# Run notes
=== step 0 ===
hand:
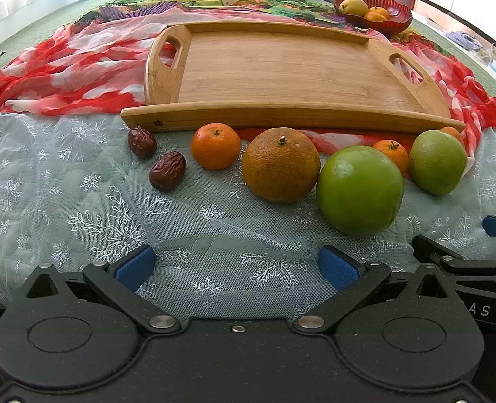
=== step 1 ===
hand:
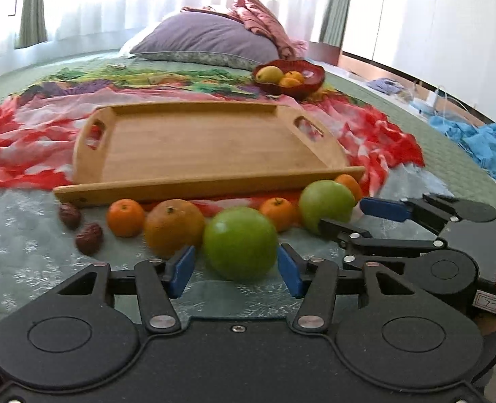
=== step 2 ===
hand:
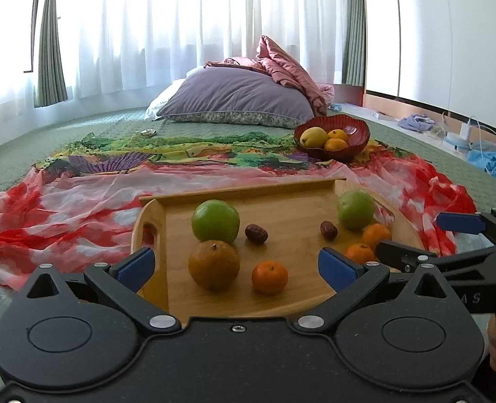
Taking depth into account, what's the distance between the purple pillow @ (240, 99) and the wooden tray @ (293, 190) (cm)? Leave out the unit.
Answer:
65.5
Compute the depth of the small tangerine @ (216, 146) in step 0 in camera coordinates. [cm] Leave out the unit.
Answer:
16.6
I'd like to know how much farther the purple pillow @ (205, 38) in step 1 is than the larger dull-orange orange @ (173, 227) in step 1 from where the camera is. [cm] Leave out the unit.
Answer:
69.9
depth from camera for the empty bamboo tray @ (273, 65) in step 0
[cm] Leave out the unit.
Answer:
26.5
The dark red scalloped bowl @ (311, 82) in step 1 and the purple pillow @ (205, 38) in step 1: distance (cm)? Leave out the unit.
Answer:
53.9
